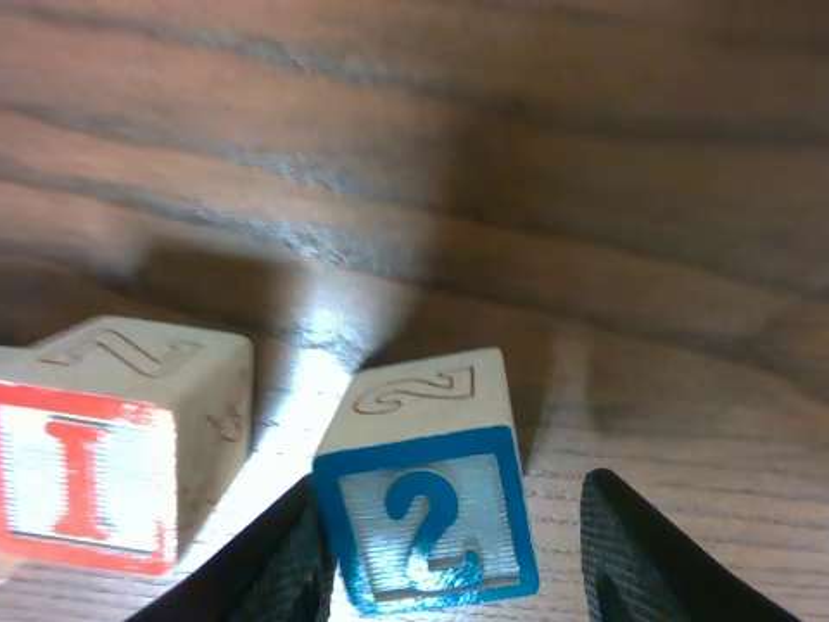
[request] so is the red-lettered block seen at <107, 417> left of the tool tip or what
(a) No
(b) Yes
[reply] (b)
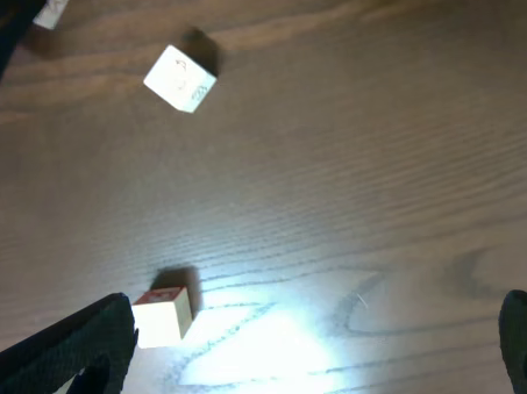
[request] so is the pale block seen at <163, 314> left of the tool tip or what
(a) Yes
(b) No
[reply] (a)
